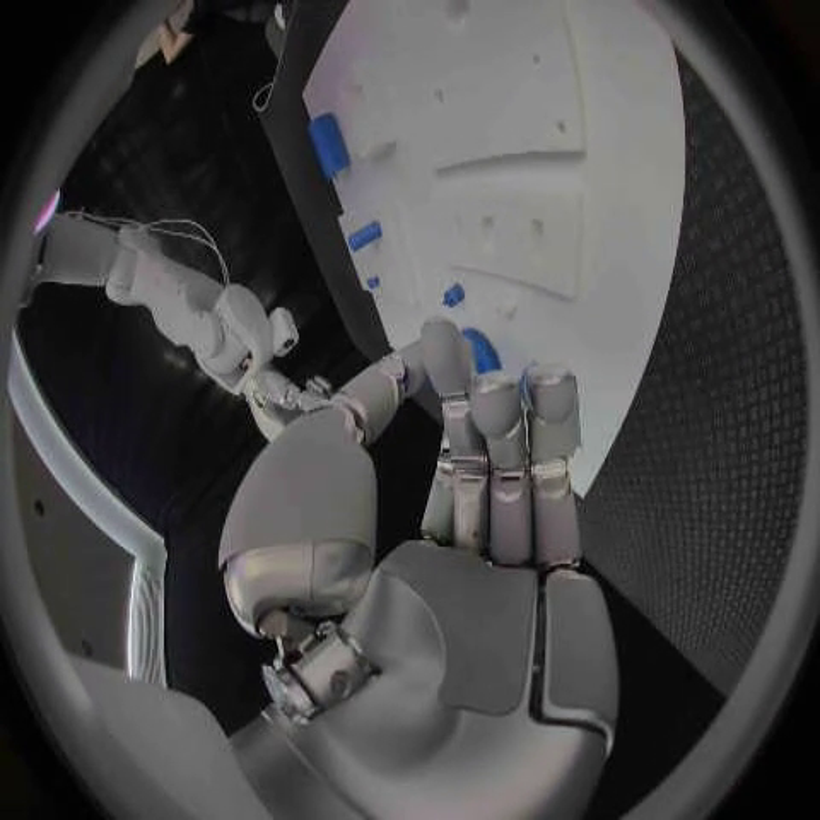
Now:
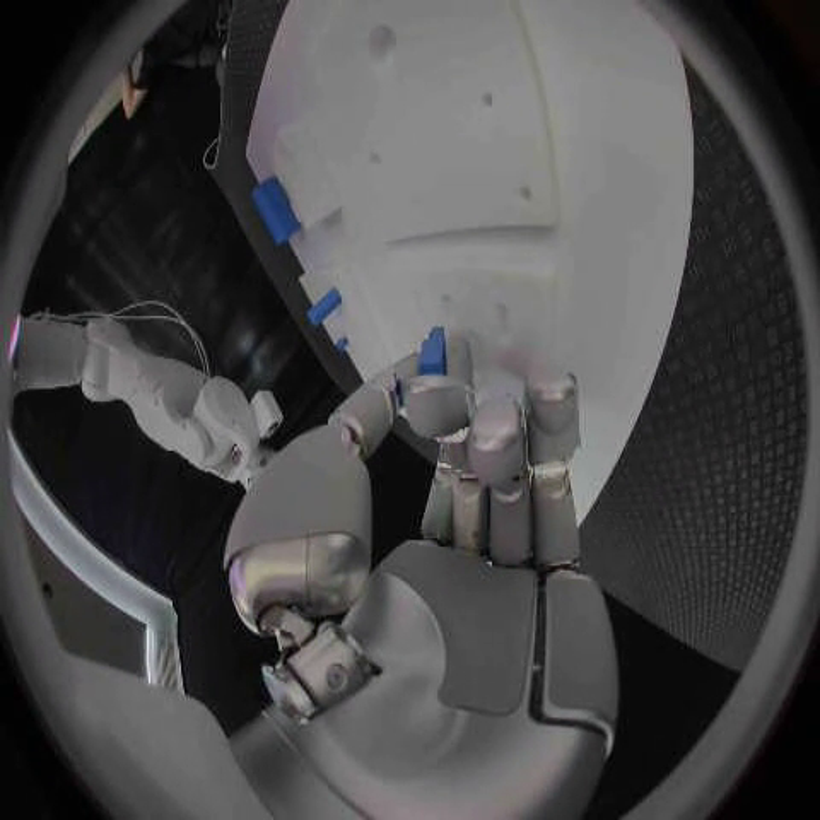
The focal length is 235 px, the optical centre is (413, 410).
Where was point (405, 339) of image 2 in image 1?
[439, 271]
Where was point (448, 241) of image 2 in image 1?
[492, 170]
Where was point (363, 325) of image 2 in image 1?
[397, 259]
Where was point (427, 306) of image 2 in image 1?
[466, 231]
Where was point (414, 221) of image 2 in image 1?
[465, 148]
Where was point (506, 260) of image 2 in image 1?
[542, 186]
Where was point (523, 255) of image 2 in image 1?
[557, 182]
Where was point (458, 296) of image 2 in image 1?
[497, 217]
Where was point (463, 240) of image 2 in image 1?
[506, 169]
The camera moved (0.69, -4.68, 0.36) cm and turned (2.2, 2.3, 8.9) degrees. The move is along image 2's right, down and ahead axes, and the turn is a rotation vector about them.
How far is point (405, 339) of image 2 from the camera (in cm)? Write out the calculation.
In image 1: (439, 271)
Lens distortion: too large to triangulate
Depth by eye ≈ 20.6 cm
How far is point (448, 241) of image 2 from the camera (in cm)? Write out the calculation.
In image 1: (492, 170)
Lens distortion: too large to triangulate
Depth by eye ≈ 11.4 cm
